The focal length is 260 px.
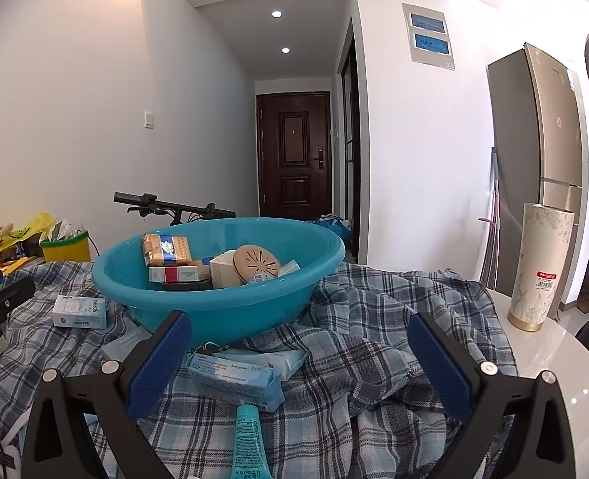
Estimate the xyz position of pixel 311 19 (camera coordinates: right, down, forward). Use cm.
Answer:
(15.4, -214.6, 180.7)

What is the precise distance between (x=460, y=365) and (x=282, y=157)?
13.952ft

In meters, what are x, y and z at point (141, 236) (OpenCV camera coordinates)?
(-0.269, -0.005, 0.393)

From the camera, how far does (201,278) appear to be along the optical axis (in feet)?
1.216

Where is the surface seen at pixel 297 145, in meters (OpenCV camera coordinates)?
(0.045, -1.528, 4.003)

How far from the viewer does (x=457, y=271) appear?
5.124 feet

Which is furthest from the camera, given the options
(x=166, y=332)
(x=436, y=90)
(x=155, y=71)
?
(x=436, y=90)

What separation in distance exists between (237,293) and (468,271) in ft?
6.256

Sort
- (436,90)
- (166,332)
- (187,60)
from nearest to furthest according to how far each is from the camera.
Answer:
1. (166,332)
2. (436,90)
3. (187,60)

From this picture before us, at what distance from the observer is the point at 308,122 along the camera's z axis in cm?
387.4

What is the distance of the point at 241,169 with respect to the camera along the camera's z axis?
10.662 feet

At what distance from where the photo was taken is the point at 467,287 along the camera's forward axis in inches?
13.87

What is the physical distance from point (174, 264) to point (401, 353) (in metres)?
0.368

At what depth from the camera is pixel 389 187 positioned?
4.767ft

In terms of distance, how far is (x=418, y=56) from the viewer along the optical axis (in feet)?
3.866

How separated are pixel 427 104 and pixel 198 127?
5.700 feet

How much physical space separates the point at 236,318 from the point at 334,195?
390.2cm

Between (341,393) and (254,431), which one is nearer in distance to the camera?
(254,431)

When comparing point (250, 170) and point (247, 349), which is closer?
point (247, 349)

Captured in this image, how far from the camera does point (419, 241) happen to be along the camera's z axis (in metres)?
1.529

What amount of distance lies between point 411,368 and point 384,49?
1708 millimetres

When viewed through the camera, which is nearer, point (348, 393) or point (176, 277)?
point (348, 393)

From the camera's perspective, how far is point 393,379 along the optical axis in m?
0.170
